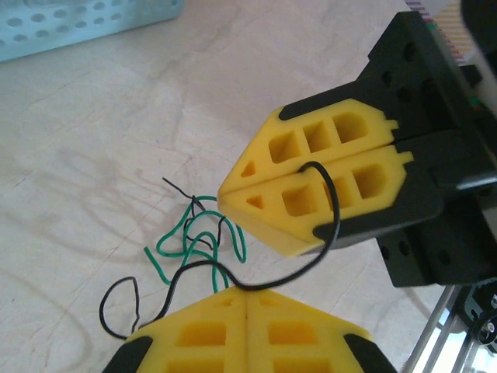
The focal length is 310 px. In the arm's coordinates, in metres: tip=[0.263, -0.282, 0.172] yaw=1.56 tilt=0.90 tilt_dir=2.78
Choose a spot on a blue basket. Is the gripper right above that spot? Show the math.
Blue basket: at (35, 26)
Where the gripper would land: (164, 305)
Offset right in the image: about -0.113 m
Offset up in the image: about 0.184 m
Image right, in the arm's axes = (cos(yaw), sin(yaw)) = (cos(1.56), sin(1.56)) = (0.011, 1.000)
Image up, in the arm's axes = (-sin(yaw), cos(yaw)) = (-1.000, 0.011)
Move = offset right * image right + offset up * image up = -0.113 * (0.011, 1.000) + 0.184 * (-1.000, 0.011) = (-0.185, -0.111) m
Target = tip + move = (0.263, -0.282) + (-0.185, -0.111) = (0.078, -0.393) m
Distance to move = sqrt((-0.185)^2 + (-0.111)^2) = 0.216 m
Lined up (within 0.02 m)? 0.216 >= 0.02, so no
